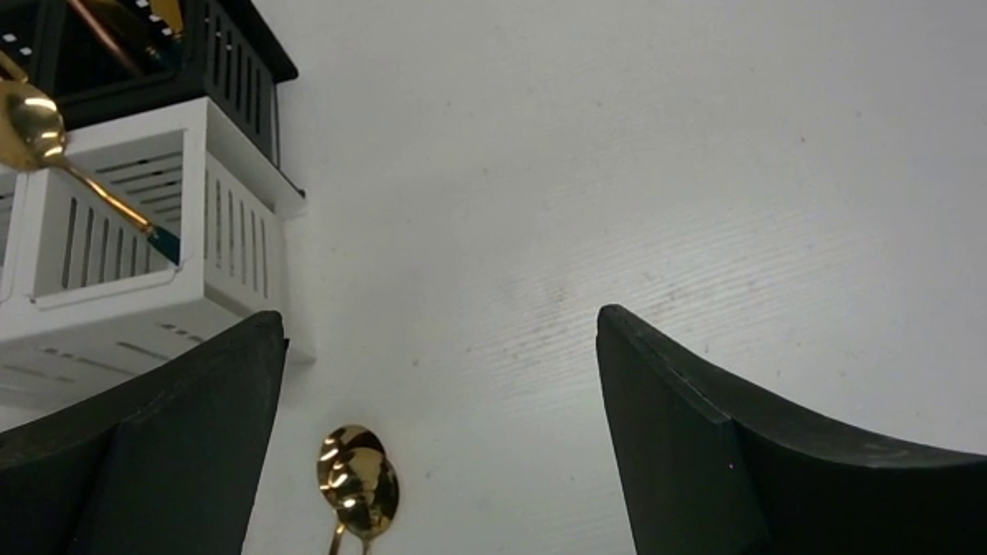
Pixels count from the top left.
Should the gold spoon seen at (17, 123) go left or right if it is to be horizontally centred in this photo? right
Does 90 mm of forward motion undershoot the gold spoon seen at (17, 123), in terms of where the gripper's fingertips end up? yep
